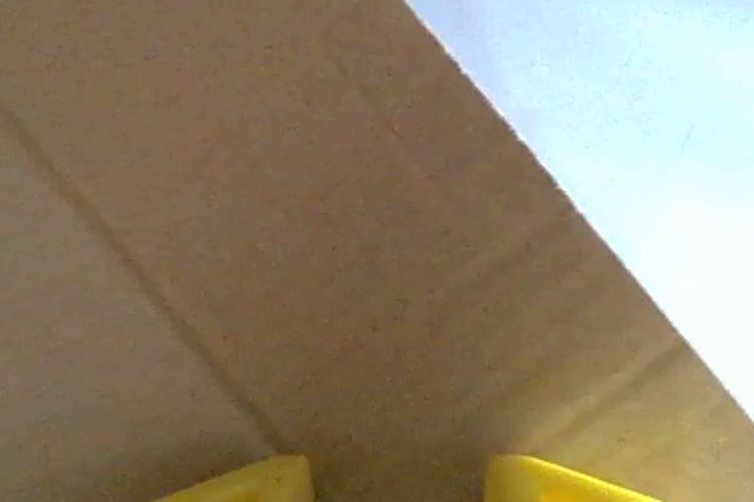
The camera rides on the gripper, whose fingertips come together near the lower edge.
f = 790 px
* **approach-axis distance from fingertips to the paper box at (105, 185) (mm):** 21
* **the paper box at (105, 185) in-plane fingertip correction (mm; use signs: + is right and up):** -37, +31
